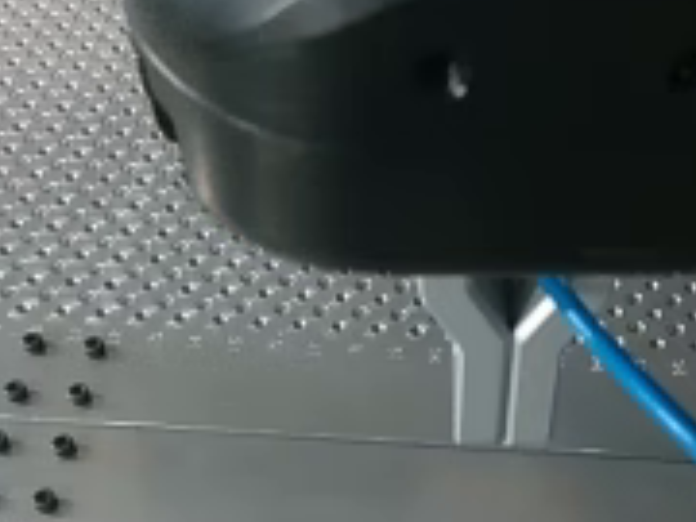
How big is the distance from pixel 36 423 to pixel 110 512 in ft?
0.21

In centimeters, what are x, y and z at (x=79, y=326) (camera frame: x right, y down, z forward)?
(-13.4, 3.3, 59.4)

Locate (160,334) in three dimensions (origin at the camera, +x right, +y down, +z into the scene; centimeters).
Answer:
(-9.3, 3.7, 59.0)

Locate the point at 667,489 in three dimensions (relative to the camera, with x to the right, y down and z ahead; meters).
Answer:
(0.143, 0.102, 0.515)

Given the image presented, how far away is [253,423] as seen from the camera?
21.58 inches

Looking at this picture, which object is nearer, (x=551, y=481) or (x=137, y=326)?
(x=551, y=481)

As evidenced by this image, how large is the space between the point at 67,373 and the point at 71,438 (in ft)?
0.13

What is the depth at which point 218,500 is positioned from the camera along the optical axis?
51.8 cm

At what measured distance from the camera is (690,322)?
0.59m

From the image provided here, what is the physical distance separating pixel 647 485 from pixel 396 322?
0.15 meters

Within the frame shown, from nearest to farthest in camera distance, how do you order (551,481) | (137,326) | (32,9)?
(551,481), (137,326), (32,9)

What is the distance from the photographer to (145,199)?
660mm

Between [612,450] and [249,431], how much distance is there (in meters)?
0.17

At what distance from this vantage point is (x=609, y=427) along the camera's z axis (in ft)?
1.77

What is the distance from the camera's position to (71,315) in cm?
60.0

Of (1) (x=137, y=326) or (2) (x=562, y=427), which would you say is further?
(1) (x=137, y=326)

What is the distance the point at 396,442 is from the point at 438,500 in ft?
0.12

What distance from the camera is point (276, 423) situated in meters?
0.55

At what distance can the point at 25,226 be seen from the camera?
2.123 ft

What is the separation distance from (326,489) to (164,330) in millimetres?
127

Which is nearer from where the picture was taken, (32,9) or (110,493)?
(110,493)

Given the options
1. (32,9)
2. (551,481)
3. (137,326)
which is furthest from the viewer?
(32,9)

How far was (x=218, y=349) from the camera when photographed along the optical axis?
58.1cm
